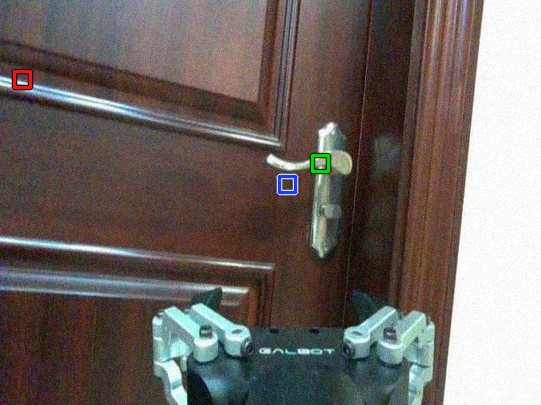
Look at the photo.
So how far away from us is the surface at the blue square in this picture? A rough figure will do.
40 centimeters
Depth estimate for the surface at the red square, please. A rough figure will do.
32 centimeters
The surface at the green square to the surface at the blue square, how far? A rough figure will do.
6 centimeters
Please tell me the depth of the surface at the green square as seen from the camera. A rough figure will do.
36 centimeters
